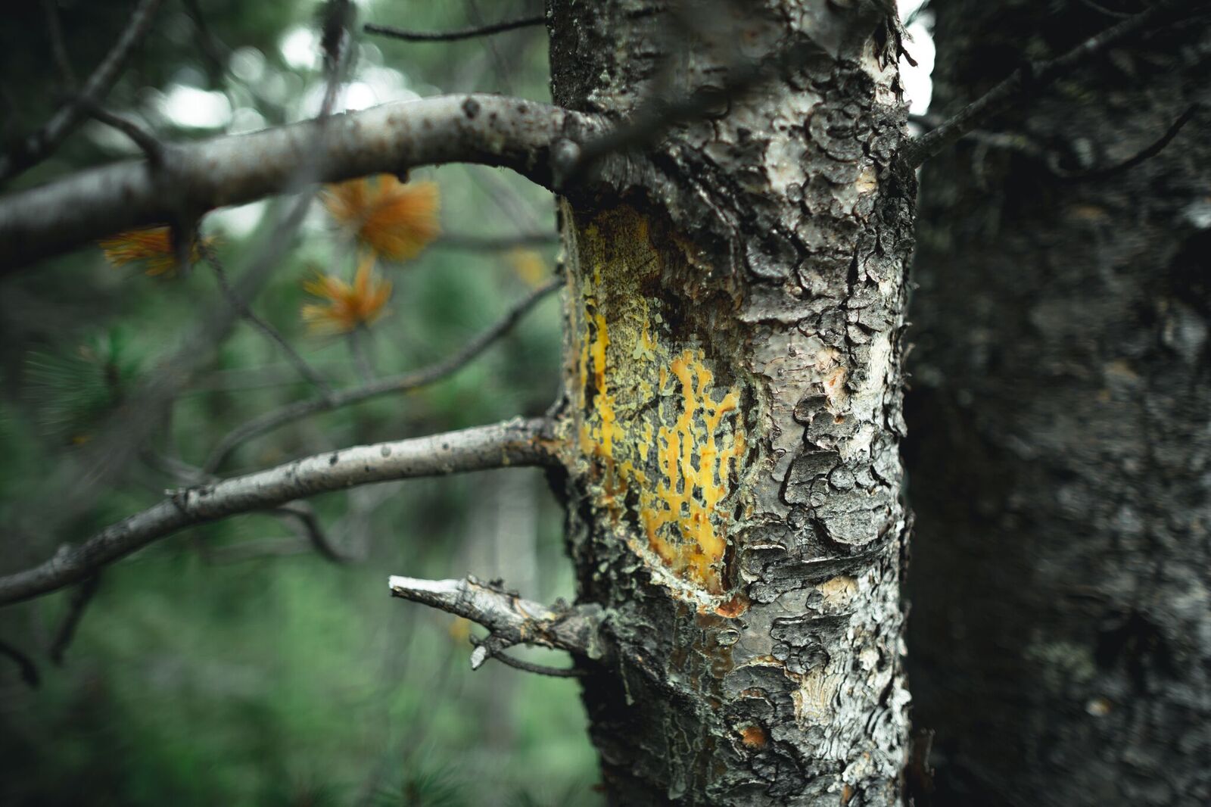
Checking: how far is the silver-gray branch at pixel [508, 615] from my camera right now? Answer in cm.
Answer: 30.8 centimetres
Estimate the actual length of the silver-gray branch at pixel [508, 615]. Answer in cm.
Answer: 10.0 centimetres
